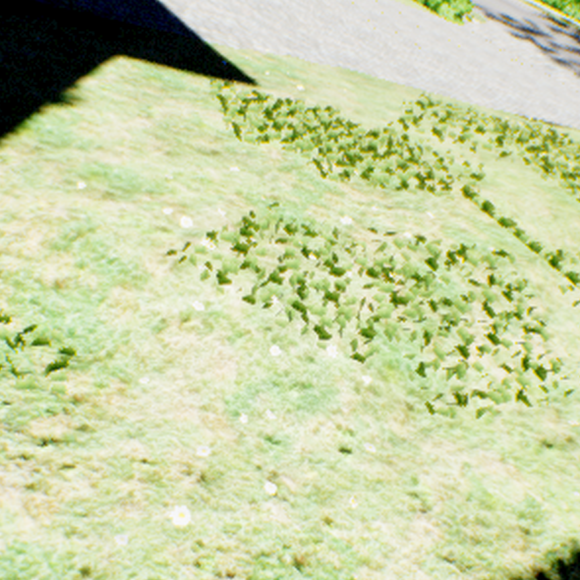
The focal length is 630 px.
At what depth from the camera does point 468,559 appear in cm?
320

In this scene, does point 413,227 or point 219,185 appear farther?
point 413,227

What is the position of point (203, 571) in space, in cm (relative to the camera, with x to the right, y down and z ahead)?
(-37, 123, 264)

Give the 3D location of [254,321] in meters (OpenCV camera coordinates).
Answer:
(-0.21, 0.21, 3.86)

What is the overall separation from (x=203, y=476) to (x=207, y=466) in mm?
72

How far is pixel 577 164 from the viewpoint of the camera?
8.98 metres

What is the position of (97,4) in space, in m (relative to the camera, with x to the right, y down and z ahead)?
(-2.26, -3.32, 7.77)

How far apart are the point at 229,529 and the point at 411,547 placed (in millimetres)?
984

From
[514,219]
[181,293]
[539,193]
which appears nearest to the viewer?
[181,293]

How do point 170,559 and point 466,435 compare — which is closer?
point 170,559

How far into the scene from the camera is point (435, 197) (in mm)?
6100

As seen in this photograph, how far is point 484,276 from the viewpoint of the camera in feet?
17.0

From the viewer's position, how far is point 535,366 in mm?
4813

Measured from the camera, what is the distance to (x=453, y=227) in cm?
570

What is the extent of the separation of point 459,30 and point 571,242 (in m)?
17.9

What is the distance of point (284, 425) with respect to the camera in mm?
3590

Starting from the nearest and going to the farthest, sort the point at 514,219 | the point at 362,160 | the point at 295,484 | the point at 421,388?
the point at 295,484
the point at 421,388
the point at 362,160
the point at 514,219

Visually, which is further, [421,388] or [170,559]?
[421,388]

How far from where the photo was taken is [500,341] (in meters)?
4.80

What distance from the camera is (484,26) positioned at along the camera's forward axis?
83.2 ft

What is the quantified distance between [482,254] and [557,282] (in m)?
0.82

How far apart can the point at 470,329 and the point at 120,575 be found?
3171 mm

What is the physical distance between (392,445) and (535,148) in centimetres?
653
